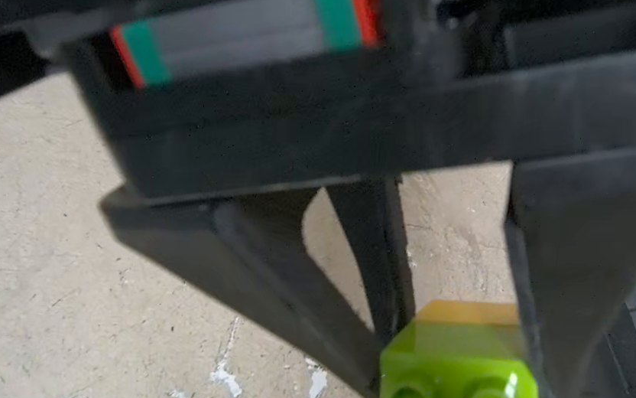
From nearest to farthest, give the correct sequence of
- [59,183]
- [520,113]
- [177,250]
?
[520,113] → [177,250] → [59,183]

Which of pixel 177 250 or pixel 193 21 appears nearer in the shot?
pixel 193 21

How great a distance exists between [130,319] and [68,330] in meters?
0.021

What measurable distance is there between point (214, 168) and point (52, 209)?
207mm

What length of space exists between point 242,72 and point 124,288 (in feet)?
0.687

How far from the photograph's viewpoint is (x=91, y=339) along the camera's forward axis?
0.775 ft

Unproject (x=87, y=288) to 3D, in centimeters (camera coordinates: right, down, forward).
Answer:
(-9.0, 3.4, 24.2)

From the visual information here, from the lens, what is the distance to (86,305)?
24.0 cm

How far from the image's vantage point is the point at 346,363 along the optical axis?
0.324 ft

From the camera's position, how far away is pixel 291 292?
84 mm

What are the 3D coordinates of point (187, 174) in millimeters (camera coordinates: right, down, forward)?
(-14, -3, 66)

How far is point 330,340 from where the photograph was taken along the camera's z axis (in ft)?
0.309

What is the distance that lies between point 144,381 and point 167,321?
0.024 meters

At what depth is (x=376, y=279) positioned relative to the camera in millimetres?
121

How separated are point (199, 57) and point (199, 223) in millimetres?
22

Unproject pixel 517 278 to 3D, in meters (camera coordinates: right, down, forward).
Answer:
(0.026, 0.010, 0.064)

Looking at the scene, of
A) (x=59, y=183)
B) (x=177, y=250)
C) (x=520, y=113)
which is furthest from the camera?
(x=59, y=183)

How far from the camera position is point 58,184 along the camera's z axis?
252 mm

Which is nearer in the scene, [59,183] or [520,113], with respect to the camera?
[520,113]

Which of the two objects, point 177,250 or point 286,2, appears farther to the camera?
point 177,250

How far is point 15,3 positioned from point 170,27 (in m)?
0.018

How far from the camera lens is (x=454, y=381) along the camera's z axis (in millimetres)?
96

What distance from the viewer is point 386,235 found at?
117 mm
